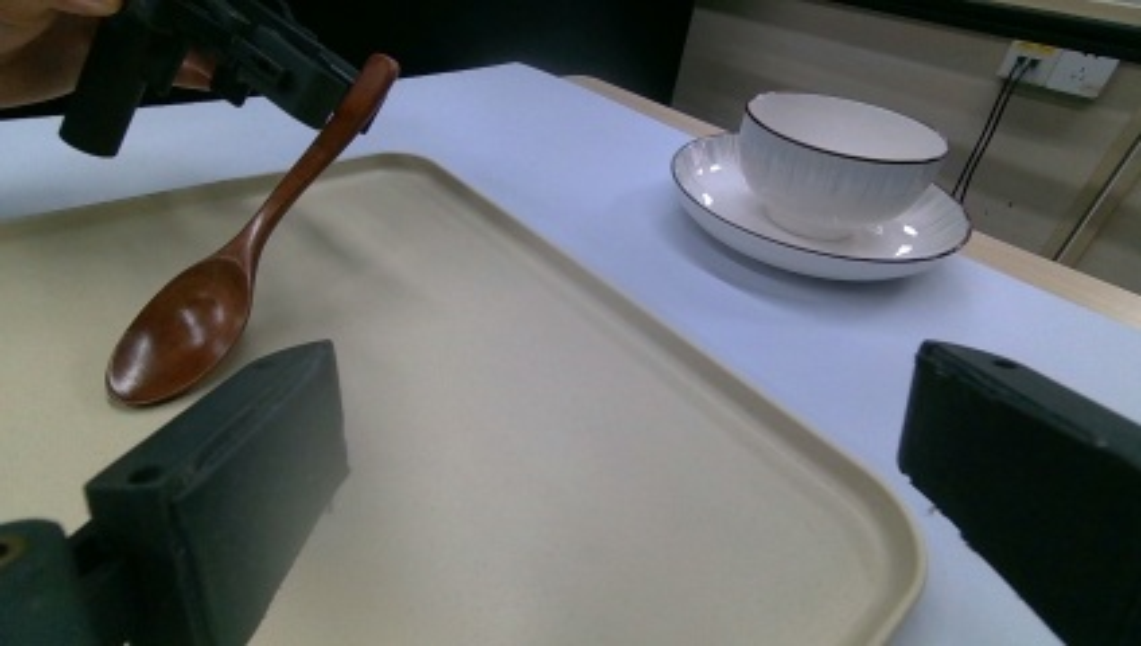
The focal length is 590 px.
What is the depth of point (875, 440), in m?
0.239
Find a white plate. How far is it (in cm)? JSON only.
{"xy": [854, 262], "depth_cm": 30.0}
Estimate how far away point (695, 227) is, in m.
0.377
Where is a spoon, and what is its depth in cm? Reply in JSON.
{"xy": [184, 329], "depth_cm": 23.1}
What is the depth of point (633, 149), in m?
0.478
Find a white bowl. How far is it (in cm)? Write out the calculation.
Pixel: (840, 160)
Opposite edges: (741, 146), (921, 191)
Span in pixels = √((921 − 741)² + (191 − 146)²) = 186 px
Physical span ≈ 9.8 cm
Depth = focal length × physical span ÷ span in pixels = 590 × 9.8 ÷ 186 = 31.1 cm
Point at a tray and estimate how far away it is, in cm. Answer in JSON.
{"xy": [593, 499], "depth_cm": 20.3}
